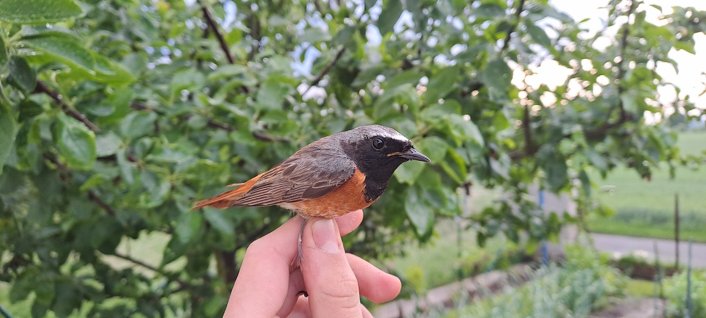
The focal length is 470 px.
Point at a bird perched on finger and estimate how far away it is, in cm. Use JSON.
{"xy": [327, 176], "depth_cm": 24.4}
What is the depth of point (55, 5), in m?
0.190
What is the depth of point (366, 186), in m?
0.251
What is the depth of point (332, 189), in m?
0.245
